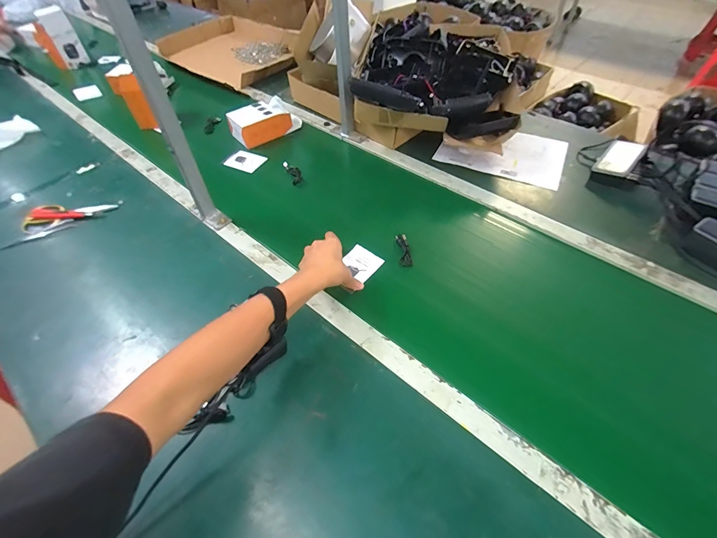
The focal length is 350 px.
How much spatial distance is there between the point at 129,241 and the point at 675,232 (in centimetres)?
107.6

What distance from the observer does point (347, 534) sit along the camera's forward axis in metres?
0.404

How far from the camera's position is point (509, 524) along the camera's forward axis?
16.55 inches

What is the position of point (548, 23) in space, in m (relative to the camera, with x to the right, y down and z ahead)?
(1.082, -1.401, 2.022)

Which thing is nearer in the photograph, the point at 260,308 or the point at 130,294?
the point at 260,308

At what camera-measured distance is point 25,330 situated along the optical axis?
572 millimetres

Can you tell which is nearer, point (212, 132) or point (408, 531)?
point (408, 531)

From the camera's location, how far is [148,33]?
1655 mm

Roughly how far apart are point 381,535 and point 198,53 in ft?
5.097

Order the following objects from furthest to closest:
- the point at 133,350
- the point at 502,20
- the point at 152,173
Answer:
the point at 502,20
the point at 152,173
the point at 133,350

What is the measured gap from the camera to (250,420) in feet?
1.588

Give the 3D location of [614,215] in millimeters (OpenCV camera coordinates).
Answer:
(544, -113, 751)

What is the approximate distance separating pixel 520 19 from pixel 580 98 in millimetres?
715

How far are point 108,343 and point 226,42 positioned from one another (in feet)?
4.259

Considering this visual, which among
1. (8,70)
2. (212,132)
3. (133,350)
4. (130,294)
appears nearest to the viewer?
(133,350)

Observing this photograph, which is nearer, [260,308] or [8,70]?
[260,308]

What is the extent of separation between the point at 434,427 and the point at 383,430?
70mm

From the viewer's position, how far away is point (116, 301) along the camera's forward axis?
602 millimetres

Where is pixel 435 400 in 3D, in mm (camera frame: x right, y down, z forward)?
(110, 187, 502)

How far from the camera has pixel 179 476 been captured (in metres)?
0.436

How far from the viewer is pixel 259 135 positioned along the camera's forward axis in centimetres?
92.8

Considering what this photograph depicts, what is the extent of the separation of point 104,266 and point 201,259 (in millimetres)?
174

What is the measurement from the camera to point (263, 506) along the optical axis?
1.387 feet
